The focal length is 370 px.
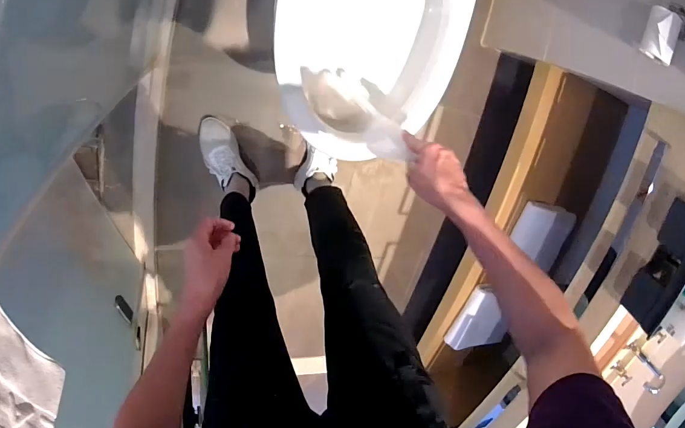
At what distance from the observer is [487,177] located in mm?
1230

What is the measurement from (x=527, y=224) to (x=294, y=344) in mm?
991

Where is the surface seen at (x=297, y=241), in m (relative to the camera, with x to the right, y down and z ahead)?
(-0.159, 0.098, 1.301)

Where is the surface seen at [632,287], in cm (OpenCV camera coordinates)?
(58.2, 16.8, 57.1)

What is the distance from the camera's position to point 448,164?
48.9 centimetres

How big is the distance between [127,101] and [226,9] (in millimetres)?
366

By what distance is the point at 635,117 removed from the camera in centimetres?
101.3

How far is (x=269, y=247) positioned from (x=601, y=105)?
1.26 m

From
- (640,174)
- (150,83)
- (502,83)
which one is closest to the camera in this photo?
(640,174)

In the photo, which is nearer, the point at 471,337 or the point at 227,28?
the point at 227,28

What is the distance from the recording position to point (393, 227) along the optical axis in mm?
1339

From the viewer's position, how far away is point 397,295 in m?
1.54

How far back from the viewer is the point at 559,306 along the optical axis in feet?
1.18

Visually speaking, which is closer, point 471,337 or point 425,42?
point 425,42

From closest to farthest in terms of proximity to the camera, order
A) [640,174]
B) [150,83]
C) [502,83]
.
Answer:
[640,174]
[150,83]
[502,83]

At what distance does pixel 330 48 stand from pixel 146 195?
668 mm

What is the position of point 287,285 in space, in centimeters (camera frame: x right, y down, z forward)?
(-20.2, 26.6, 134.9)

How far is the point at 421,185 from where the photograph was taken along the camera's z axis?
19.12 inches

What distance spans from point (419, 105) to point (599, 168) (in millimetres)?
918

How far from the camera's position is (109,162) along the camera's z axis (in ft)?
2.97

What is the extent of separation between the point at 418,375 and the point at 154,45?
0.92 metres

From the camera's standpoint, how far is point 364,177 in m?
1.18
